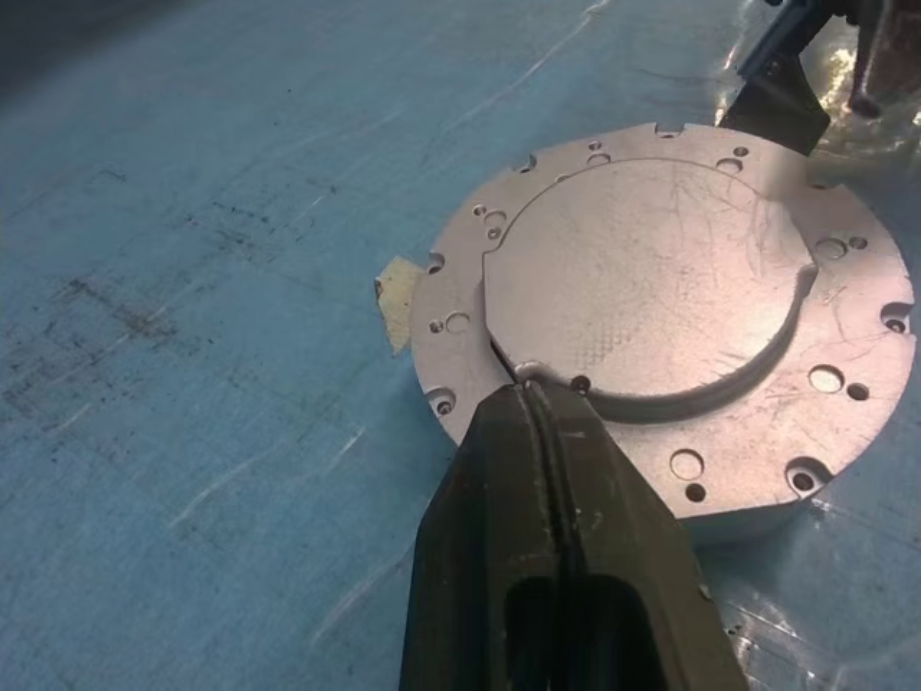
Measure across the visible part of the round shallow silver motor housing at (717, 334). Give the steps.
Actual size ~ 9.6 cm
Opposite edges: (448, 224), (894, 406)
Size in pixels = sqrt((894 - 448)**2 + (406 - 224)**2) = 482 px
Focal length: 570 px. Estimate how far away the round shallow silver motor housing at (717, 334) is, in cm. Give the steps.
Depth = focal length * actual size / size in pixels = 570 * 9.6 / 482 = 11.4 cm
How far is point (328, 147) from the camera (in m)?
0.225
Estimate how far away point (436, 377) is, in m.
0.117
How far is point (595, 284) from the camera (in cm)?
11.3
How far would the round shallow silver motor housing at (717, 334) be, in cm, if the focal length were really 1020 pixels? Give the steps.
Depth = focal length * actual size / size in pixels = 1020 * 9.6 / 482 = 20.3 cm
